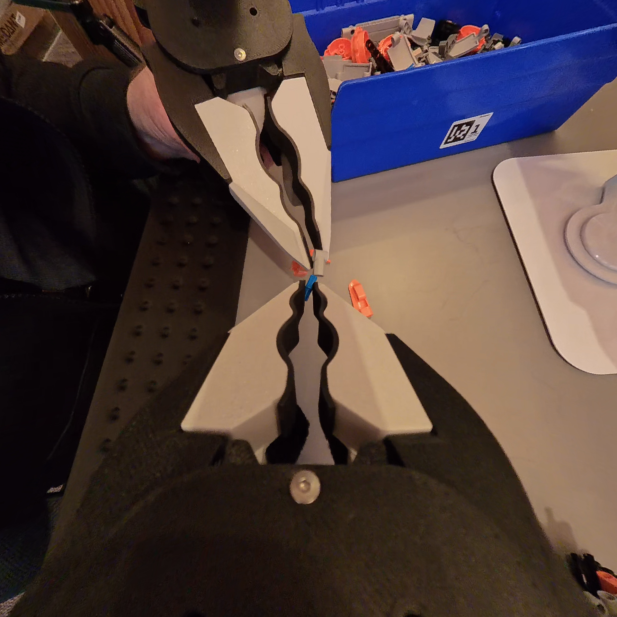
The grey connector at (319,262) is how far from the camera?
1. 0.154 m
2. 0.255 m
1
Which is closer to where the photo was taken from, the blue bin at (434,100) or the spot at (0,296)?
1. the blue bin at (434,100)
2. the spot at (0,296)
2
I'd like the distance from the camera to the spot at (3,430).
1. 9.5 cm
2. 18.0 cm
2
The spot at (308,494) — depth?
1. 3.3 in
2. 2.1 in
2
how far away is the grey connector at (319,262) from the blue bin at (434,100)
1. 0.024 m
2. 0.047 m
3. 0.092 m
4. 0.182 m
4
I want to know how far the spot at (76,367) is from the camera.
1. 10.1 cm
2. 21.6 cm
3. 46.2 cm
2
